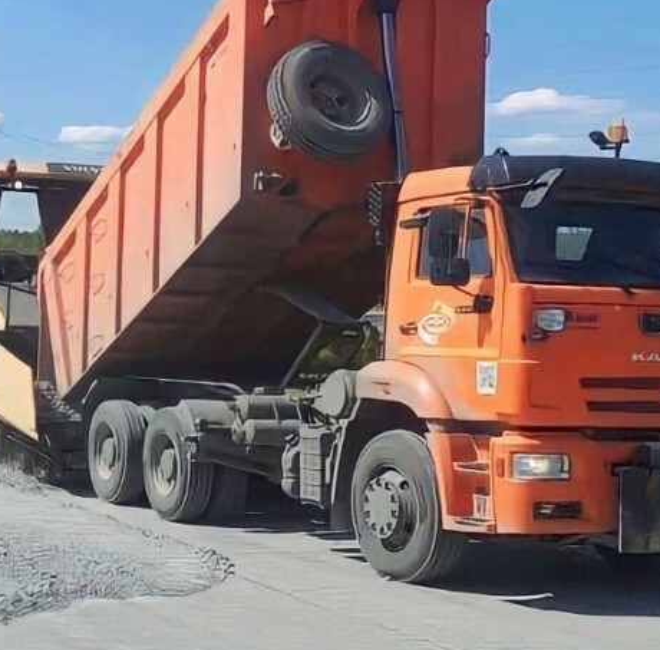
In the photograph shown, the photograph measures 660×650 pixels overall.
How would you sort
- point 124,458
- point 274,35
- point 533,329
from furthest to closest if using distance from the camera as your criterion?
point 124,458 > point 274,35 > point 533,329

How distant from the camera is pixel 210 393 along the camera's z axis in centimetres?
1199

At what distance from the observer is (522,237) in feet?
28.2

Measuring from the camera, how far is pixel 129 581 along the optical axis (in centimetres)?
891

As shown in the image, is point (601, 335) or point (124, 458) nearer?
point (601, 335)

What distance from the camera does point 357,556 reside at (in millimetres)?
10418

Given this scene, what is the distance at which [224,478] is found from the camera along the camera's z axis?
11.6m

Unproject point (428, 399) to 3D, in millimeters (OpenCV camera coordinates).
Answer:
(576, 438, 8873)

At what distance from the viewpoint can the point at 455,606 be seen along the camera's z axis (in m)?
8.57

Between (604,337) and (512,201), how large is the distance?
934 millimetres

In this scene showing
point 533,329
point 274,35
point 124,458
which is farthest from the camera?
point 124,458

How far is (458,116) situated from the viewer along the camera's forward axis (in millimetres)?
10954

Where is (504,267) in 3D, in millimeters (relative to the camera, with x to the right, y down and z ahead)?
(983, -324, 8528)

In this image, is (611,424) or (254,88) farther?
(254,88)

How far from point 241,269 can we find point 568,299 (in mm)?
3406

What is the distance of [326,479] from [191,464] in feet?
5.81

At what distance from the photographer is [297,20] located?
10182mm

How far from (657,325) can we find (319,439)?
2.57 metres

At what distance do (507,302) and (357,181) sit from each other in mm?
2213

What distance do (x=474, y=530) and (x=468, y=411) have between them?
2.22ft

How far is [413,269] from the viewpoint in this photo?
9388 millimetres

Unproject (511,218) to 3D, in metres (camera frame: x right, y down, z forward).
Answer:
(1.04, -0.61, 8.64)

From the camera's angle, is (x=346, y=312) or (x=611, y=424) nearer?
(x=611, y=424)
